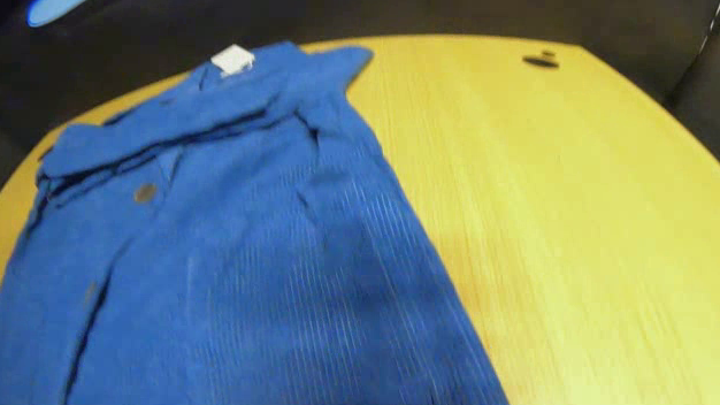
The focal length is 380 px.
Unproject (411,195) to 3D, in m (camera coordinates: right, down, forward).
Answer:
(0.037, -0.007, 0.272)

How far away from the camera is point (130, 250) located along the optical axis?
24.8 cm

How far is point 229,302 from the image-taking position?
0.201 m

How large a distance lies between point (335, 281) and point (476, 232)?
103 millimetres

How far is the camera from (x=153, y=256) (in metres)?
0.240

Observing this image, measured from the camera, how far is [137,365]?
0.176 meters

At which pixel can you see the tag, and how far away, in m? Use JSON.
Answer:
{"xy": [232, 59], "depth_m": 0.542}

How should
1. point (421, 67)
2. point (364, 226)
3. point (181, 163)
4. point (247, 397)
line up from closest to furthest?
point (247, 397)
point (364, 226)
point (181, 163)
point (421, 67)

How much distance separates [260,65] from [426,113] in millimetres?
303

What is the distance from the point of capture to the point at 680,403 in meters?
0.120

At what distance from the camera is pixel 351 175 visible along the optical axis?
0.266 m

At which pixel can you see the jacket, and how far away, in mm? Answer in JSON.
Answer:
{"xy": [239, 296], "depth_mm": 203}

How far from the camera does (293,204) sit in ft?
0.834

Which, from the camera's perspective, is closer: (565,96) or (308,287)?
(308,287)

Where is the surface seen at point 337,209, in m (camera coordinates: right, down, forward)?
(-0.015, 0.005, 0.240)

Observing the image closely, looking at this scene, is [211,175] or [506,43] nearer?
[211,175]

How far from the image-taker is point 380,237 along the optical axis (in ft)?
0.710

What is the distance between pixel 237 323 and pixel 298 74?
0.384 m

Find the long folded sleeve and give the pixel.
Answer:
[44,330]

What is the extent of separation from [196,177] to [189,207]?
0.042m
